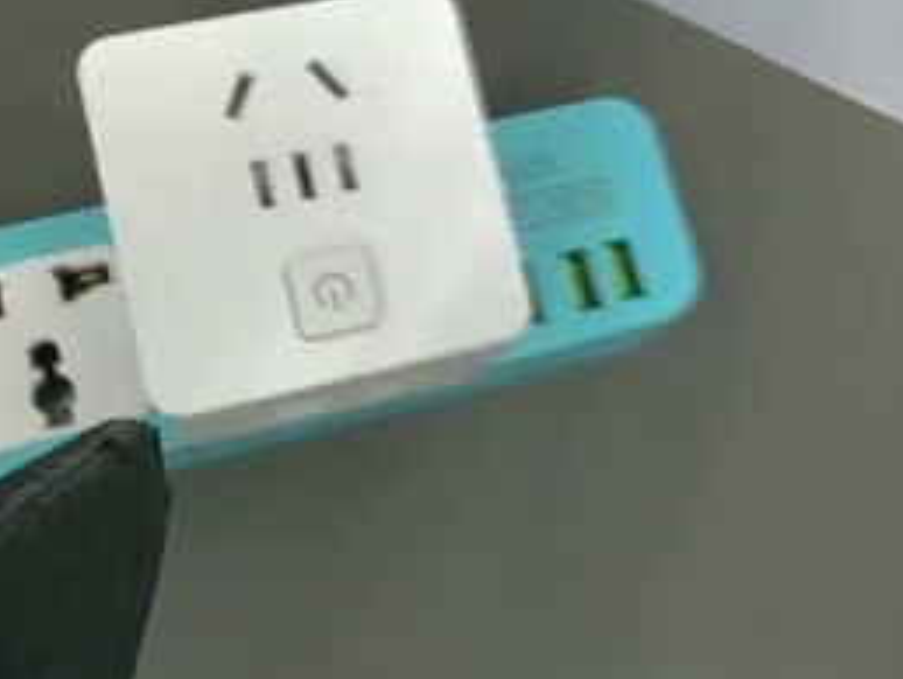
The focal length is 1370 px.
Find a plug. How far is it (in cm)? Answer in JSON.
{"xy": [299, 166], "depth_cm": 21.6}
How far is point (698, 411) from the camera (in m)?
0.313
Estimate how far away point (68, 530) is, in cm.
12.1
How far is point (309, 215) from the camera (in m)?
0.215
